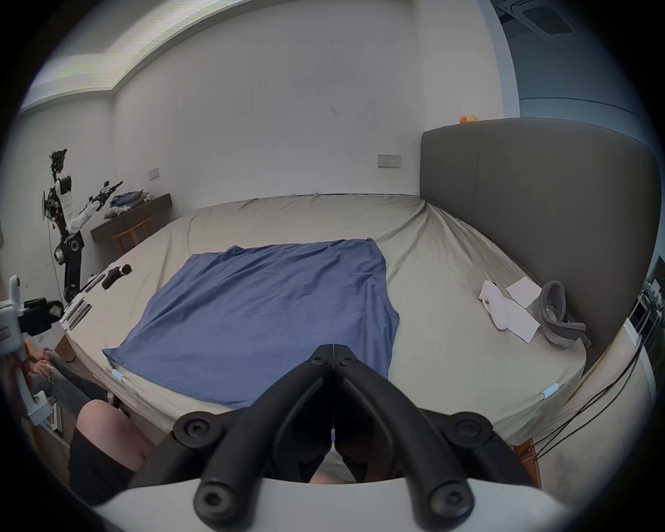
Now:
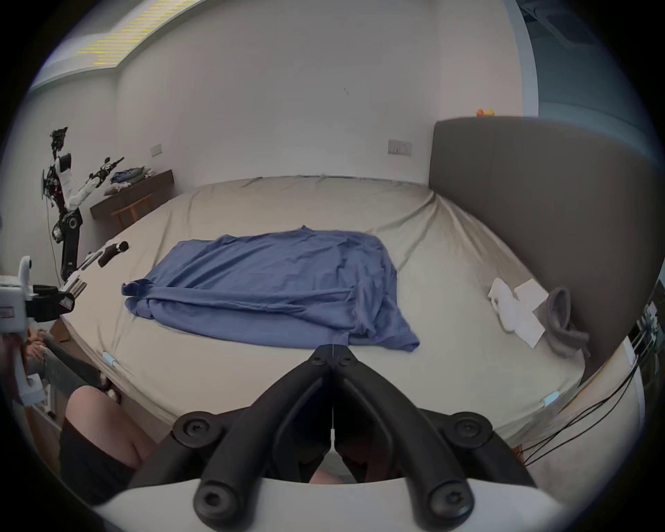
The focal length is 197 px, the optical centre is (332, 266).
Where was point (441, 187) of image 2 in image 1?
[432, 196]
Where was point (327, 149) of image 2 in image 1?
[319, 168]
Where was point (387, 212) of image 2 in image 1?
[379, 225]
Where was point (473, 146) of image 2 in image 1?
[459, 154]
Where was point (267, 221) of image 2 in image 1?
[265, 241]
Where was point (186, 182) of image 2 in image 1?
[184, 205]
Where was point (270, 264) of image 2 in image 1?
[269, 281]
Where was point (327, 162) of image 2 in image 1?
[320, 180]
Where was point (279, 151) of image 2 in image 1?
[273, 172]
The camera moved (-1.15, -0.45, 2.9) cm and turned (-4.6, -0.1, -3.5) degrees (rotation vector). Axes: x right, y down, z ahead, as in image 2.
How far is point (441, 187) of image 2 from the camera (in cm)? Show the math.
Same point in image 1: (432, 196)
Lens distortion: too large to triangulate
Depth by eye ≈ 107.2 cm
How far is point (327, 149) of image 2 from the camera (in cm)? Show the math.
Same point in image 1: (319, 168)
Lens distortion: too large to triangulate
Depth by eye ≈ 125.0 cm
